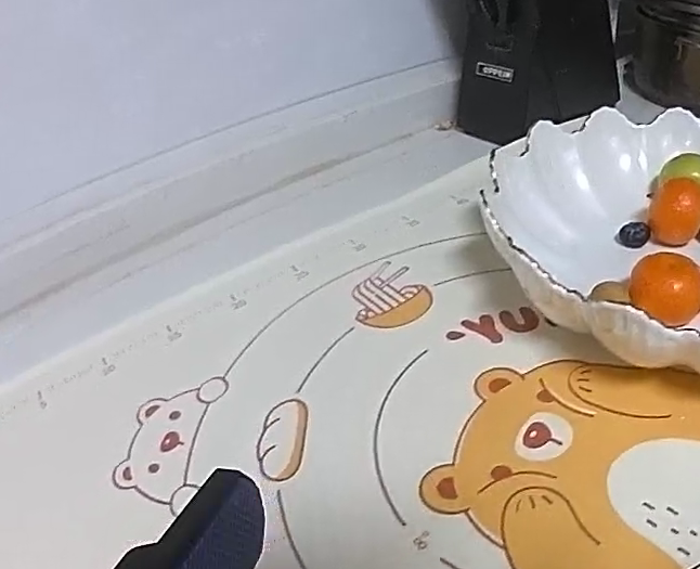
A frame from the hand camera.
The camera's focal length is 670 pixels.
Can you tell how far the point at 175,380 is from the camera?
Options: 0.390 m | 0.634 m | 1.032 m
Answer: 0.390 m
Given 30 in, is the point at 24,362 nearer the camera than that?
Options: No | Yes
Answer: Yes
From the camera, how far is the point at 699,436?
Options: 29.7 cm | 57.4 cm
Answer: 29.7 cm
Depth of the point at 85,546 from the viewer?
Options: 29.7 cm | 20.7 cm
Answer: 29.7 cm
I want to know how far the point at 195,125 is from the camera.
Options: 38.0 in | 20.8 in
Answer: 20.8 in
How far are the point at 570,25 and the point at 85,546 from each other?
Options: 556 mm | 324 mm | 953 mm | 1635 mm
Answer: 556 mm
